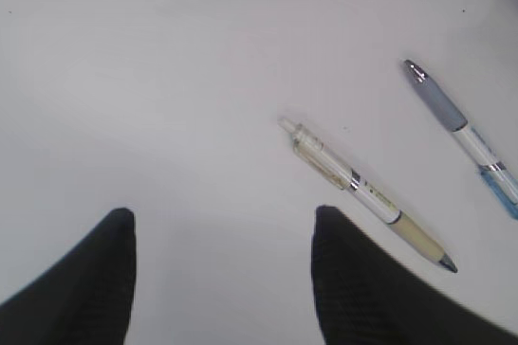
the pen near x=307, y=145 L/R of the fingertips: right
the pen near x=307, y=145 offset from the jaw tips along pointing direction: 16 centimetres
